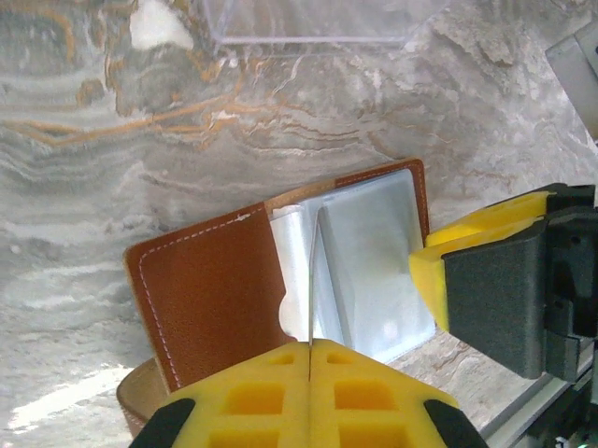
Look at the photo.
closest to cam between the point at (x=486, y=382) and the point at (x=441, y=156)?
The point at (x=441, y=156) is nearer.
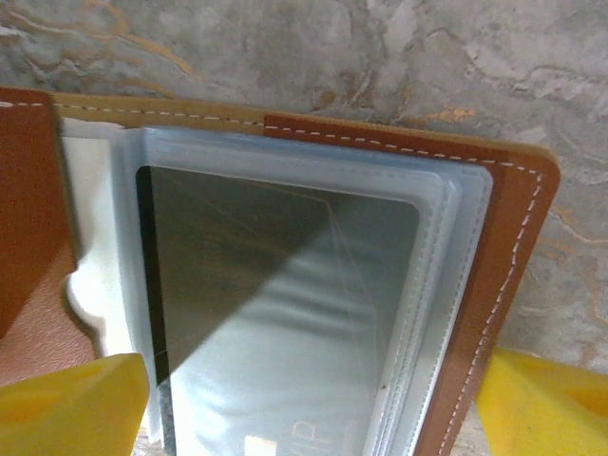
closest to cam between the point at (x=381, y=197) and the point at (x=516, y=329)?
The point at (x=381, y=197) is nearer.
